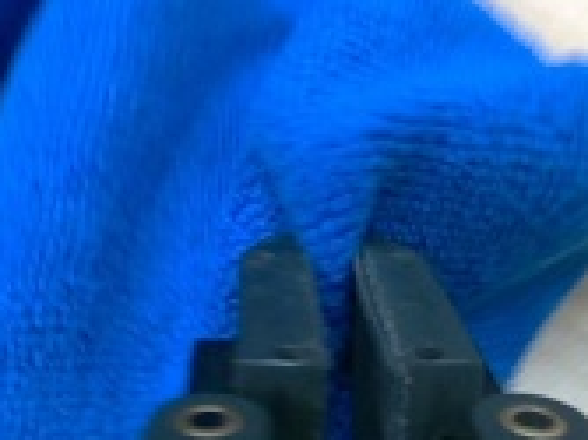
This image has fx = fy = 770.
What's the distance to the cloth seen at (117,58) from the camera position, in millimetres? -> 133 millimetres.
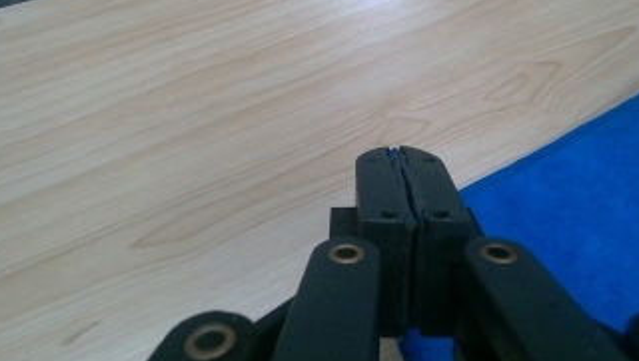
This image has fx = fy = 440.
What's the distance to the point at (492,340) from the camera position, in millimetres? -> 62 millimetres.
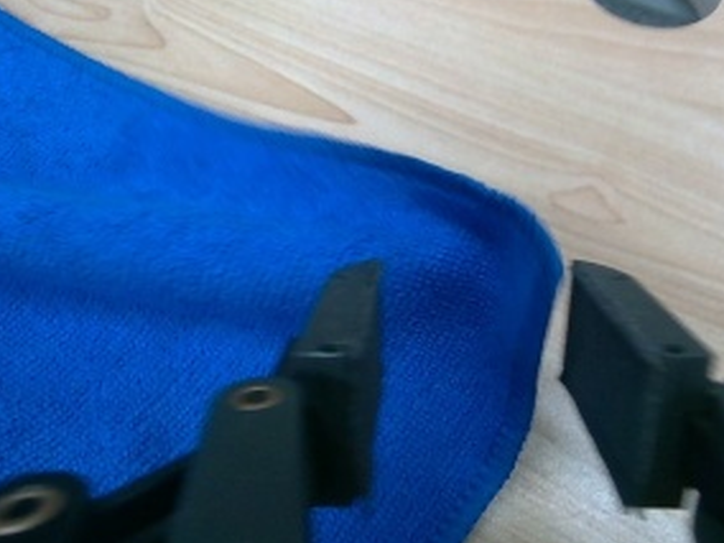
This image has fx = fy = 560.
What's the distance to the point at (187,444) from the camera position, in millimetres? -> 116 millimetres.
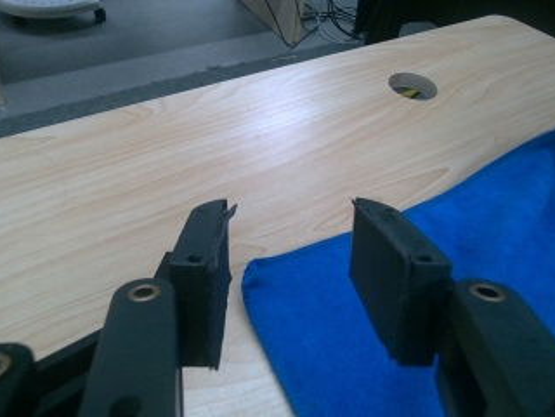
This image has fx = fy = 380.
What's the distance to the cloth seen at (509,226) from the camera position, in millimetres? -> 268 millimetres.
